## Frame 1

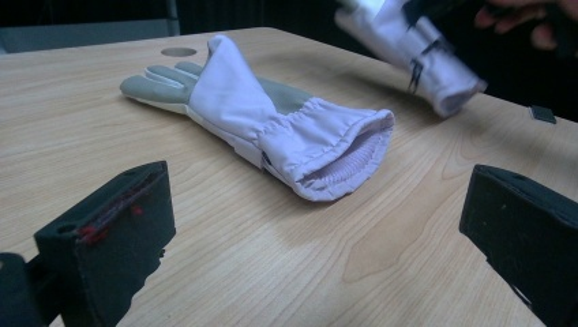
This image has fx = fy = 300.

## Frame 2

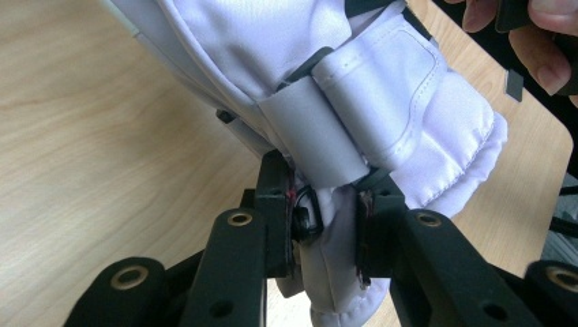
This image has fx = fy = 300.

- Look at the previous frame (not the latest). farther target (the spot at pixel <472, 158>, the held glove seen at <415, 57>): held glove seen at <415, 57>
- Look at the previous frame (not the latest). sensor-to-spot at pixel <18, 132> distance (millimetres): 227
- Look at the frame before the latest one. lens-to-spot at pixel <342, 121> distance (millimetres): 200
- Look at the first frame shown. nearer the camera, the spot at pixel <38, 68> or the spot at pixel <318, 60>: spot at pixel <38, 68>
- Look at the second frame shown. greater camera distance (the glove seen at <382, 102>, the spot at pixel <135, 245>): spot at pixel <135, 245>
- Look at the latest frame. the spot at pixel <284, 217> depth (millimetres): 79
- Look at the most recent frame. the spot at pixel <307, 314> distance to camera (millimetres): 181
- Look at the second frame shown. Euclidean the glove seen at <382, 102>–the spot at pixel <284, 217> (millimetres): 39
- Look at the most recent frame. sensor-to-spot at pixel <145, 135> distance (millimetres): 191
